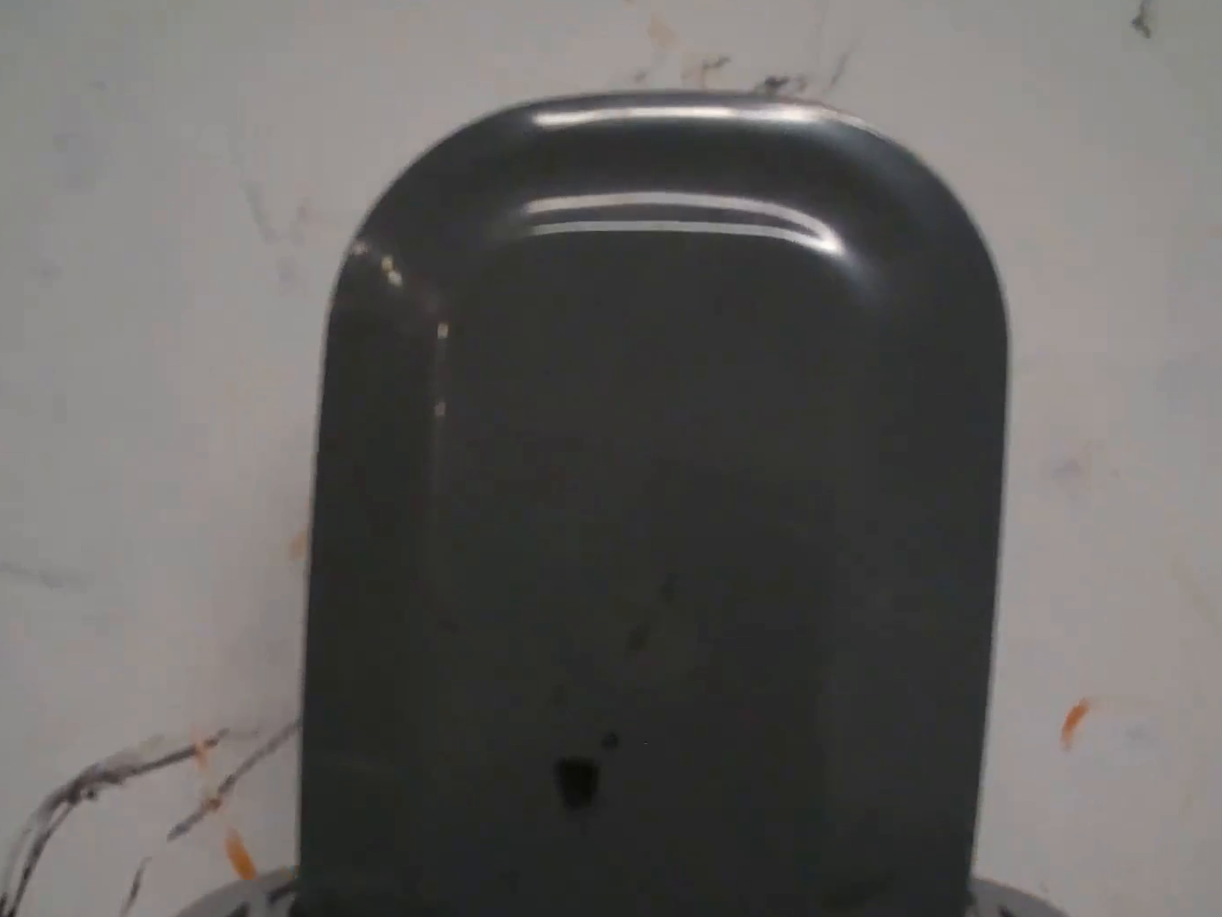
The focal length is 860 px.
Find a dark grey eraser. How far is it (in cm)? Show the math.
Pixel: (658, 577)
Opposite edges: (303, 723), (982, 772)
Size in pixels = √((982 - 303)² + (772 - 723)²) = 681 px
Physical size ≈ 7.0 cm
Distance from the camera = focal length · physical size / size in pixels = 860 · 7.0 / 681 = 8.8 cm
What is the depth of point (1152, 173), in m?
0.10
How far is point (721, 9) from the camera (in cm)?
9.8
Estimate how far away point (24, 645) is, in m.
0.10
